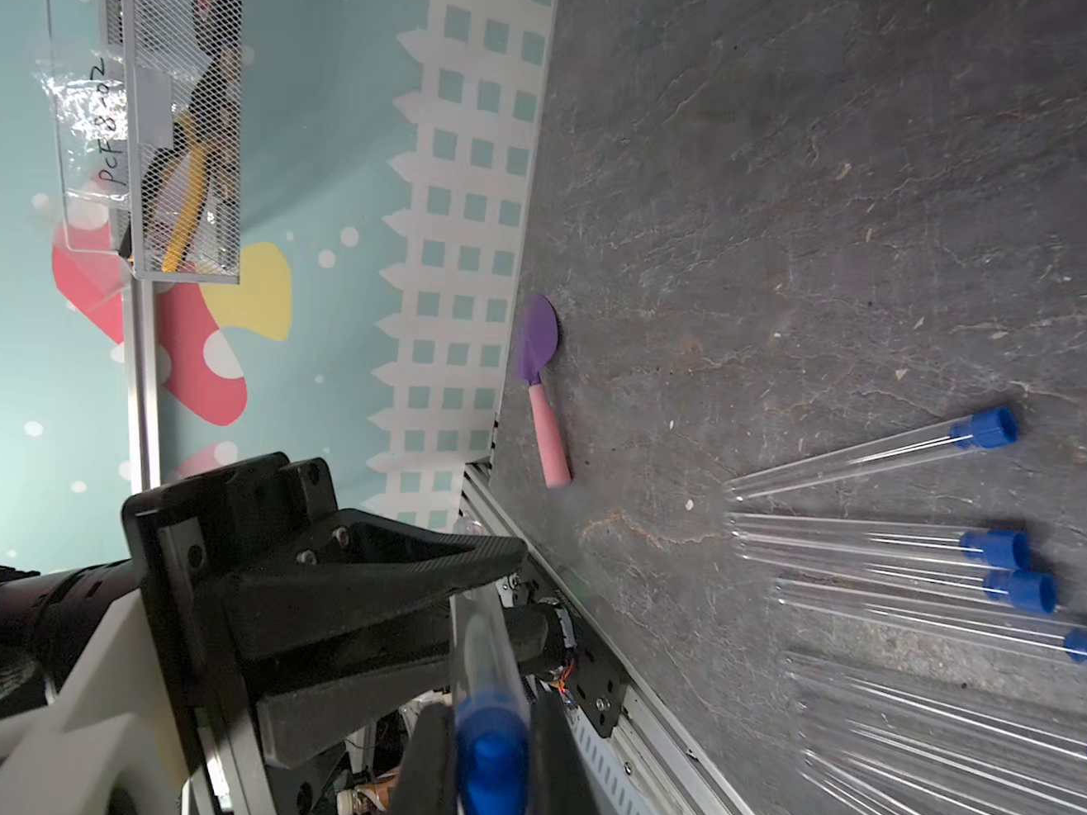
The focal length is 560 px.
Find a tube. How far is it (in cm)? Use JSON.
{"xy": [985, 431], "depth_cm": 24.0}
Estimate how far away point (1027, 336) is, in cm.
23.8
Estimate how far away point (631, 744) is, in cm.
48.1
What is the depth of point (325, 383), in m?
0.711
